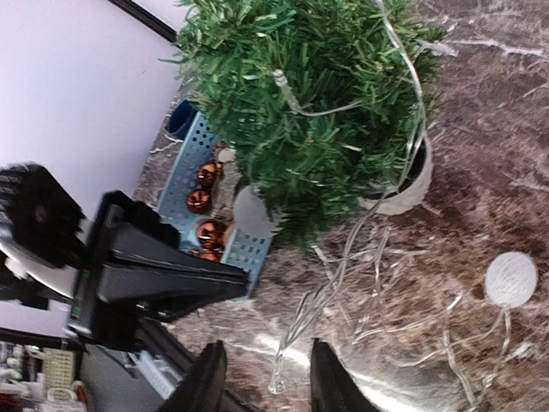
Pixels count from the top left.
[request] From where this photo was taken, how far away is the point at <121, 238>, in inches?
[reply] It's about 6.1 inches away.
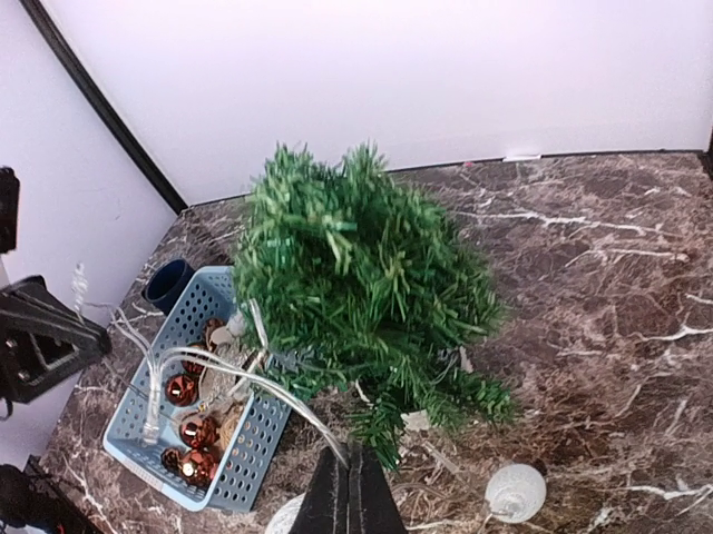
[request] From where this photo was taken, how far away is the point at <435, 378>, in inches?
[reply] It's about 8.6 inches away.
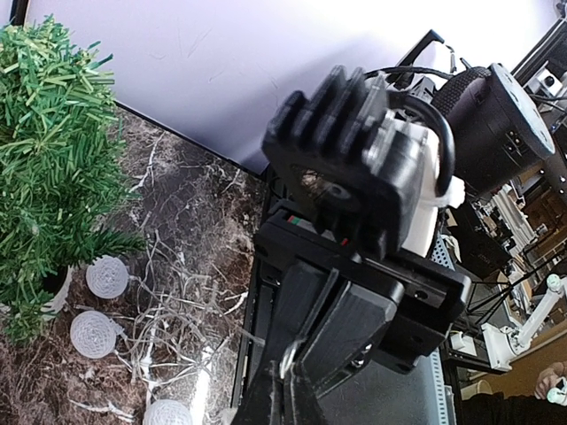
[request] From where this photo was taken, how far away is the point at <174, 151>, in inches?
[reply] It's about 21.1 inches away.
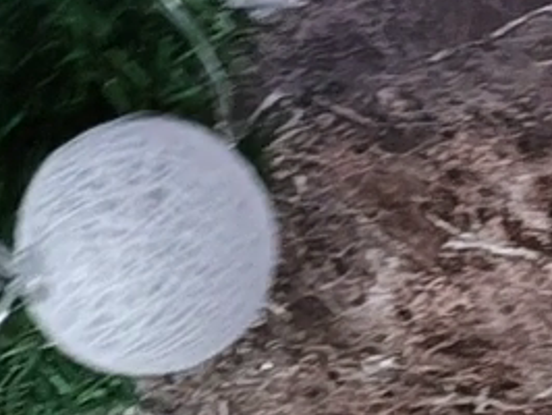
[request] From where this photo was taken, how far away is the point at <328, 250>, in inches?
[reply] It's about 14.4 inches away.
